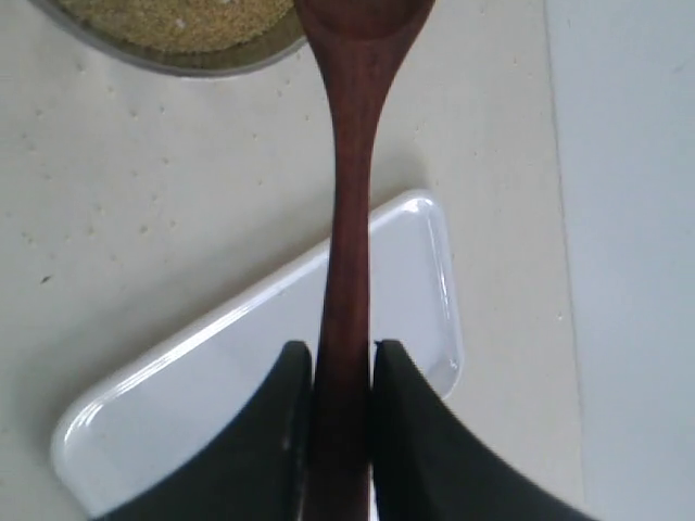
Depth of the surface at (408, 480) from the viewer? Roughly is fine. 7 cm.
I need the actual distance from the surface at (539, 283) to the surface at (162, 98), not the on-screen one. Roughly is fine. 38 cm.
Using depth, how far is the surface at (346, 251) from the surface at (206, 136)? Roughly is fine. 17 cm.
